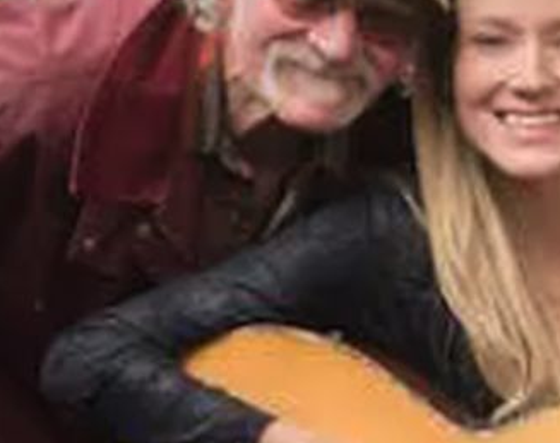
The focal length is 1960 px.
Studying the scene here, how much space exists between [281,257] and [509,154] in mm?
273

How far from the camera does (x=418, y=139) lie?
2.20m

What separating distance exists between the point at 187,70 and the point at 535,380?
1.66ft

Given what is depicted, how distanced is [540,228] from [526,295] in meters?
0.11

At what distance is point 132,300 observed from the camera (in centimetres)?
218

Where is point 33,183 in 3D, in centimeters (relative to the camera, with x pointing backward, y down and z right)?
(-211, -4, -26)

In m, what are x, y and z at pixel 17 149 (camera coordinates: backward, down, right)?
(-2.08, -0.08, -0.27)

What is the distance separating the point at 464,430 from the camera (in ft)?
6.88

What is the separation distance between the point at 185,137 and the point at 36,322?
291mm

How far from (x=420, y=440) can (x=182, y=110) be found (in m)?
0.44

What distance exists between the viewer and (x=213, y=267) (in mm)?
2193

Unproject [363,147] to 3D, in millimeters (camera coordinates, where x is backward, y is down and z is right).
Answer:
(-2286, -86, 98)

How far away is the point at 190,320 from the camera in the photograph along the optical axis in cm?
215

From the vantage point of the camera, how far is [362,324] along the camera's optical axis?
220 cm

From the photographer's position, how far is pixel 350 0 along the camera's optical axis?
6.68ft

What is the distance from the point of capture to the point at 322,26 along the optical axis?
6.69 feet

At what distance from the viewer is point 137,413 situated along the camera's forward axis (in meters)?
2.12

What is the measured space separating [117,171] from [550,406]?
20.6 inches
